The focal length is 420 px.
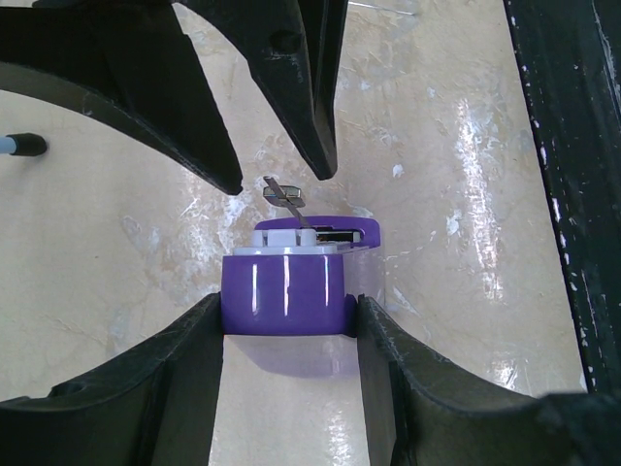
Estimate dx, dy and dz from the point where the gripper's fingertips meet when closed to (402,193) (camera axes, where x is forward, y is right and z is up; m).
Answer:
(0.178, 0.079, 0.056)

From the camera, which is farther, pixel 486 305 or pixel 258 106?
pixel 258 106

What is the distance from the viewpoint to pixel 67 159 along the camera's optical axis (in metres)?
0.360

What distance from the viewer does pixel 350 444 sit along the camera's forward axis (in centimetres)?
30.0

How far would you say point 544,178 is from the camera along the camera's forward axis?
315 millimetres

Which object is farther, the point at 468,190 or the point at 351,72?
the point at 351,72

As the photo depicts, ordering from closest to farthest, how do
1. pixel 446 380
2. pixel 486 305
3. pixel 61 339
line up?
pixel 446 380 → pixel 486 305 → pixel 61 339

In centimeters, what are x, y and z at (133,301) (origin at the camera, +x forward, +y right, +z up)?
(33.4, -14.2, -5.5)

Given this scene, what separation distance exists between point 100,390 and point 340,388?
25.9 centimetres

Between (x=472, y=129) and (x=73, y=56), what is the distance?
0.953 ft

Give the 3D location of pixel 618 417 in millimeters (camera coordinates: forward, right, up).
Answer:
(32, 24, -15)

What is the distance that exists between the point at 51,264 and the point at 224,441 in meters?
0.203

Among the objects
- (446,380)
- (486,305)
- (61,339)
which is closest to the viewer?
(446,380)

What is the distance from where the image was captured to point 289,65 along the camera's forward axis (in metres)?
0.118

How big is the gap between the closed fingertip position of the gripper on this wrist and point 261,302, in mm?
24

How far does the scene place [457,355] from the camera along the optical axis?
0.992 feet

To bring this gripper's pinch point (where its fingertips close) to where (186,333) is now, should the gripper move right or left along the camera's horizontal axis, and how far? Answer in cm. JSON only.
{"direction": "left", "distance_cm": 2.4}

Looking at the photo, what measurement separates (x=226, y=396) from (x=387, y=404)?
0.260 meters

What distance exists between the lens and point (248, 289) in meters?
0.127

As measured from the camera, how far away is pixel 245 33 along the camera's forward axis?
10.5 centimetres

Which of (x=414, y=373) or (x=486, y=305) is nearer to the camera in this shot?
(x=414, y=373)

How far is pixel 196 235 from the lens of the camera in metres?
0.338

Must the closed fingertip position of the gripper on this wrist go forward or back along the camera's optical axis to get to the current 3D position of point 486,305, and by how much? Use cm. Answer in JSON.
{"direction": "forward", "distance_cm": 15.8}

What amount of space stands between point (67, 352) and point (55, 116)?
0.673ft

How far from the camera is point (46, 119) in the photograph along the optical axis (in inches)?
14.52

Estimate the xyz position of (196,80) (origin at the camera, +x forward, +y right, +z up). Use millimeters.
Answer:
(168, -46, 62)

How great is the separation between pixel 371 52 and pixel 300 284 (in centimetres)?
28.3
